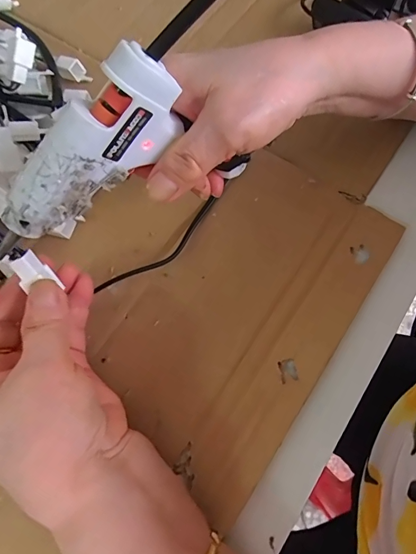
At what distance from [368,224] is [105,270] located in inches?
7.53

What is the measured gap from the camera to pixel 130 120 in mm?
178

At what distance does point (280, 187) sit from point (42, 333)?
7.08 inches

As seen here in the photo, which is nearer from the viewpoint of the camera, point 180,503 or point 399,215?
point 180,503

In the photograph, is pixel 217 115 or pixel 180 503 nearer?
pixel 217 115

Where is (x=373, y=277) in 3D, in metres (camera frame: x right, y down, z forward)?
(0.116, 0.000, 0.259)

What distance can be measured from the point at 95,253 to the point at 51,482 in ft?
0.507

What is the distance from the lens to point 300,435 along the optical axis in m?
0.250

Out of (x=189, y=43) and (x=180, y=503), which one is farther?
(x=189, y=43)

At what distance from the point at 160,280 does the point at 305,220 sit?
112 mm

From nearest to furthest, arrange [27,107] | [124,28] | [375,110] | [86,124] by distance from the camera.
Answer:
1. [86,124]
2. [375,110]
3. [27,107]
4. [124,28]

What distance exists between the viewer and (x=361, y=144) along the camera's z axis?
27.4 centimetres

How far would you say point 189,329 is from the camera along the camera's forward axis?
0.274 metres

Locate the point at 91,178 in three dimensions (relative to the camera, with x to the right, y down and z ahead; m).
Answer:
(-0.052, -0.047, 0.193)

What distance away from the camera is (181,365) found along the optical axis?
0.268m

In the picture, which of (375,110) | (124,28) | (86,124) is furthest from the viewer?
(124,28)

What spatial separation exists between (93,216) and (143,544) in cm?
20.7

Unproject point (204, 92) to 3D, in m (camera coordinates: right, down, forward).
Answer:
(-0.001, -0.089, 0.186)

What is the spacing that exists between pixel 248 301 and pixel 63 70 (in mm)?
251

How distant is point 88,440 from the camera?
20.4cm

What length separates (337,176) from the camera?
0.924 feet

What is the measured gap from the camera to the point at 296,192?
28.5 centimetres

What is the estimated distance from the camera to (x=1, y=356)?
241 millimetres
